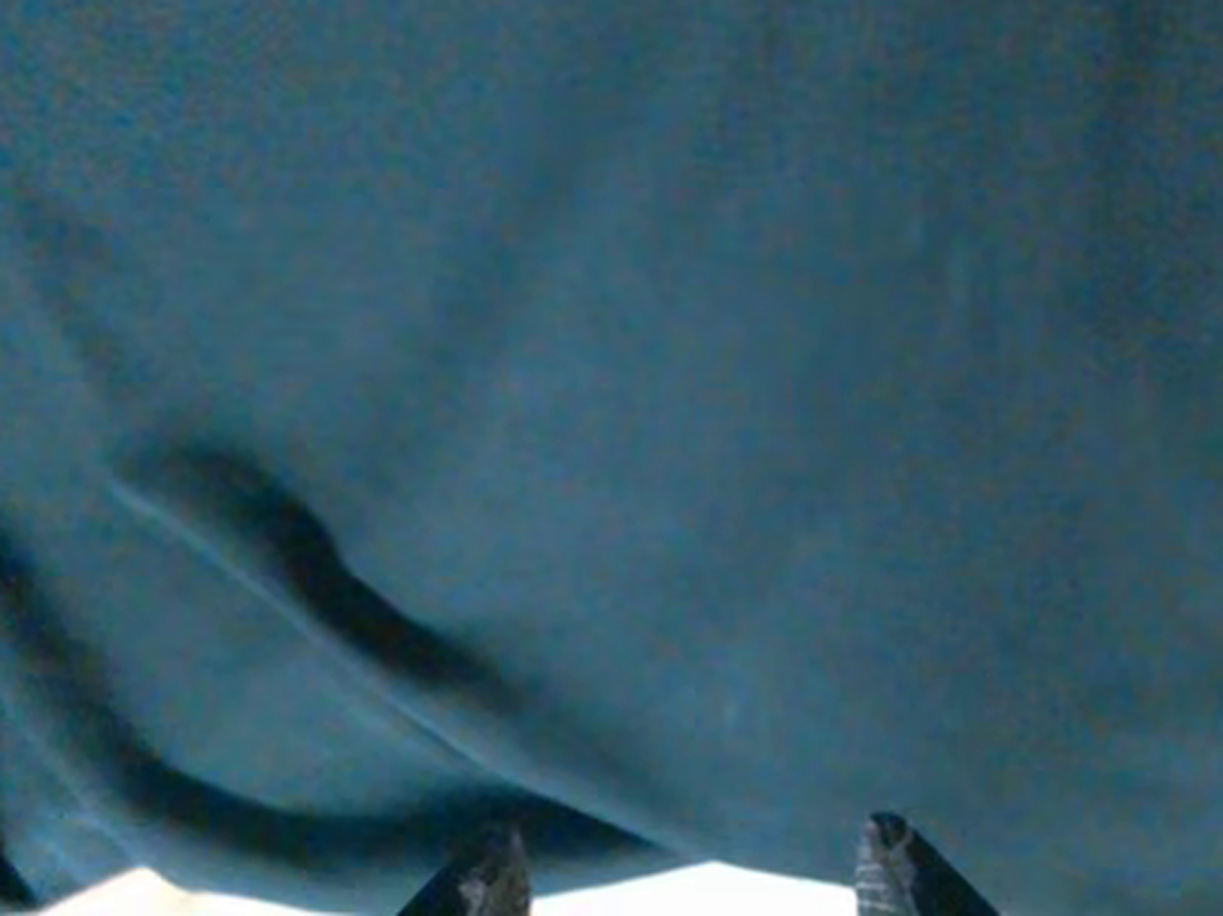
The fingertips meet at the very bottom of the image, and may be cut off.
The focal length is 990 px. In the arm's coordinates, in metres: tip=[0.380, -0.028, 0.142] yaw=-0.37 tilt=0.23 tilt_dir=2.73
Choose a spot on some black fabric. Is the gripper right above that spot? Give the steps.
Black fabric: pixel (666, 429)
Where the gripper would land: (839, 424)
Gap right in the image ≈ -0.042 m
Gap up in the image ≈ -0.005 m
Image right, in the arm's axes = (cos(yaw), sin(yaw)) = (cos(-0.37), sin(-0.37)) = (0.932, -0.362)
Image up, in the arm's axes = (-sin(yaw), cos(yaw)) = (0.362, 0.932)
Move = gap right × image right + gap up × image up = -0.042 × (0.932, -0.362) + (-0.005) × (0.362, 0.932) = (-0.041, 0.011) m
Goal = tip + move = (0.380, -0.028) + (-0.041, 0.011) = (0.339, -0.017) m
Length of the move = √((-0.041)² + 0.011²) = 0.042 m
Lined up (within 0.02 m)? 0.042 ≥ 0.02, so no
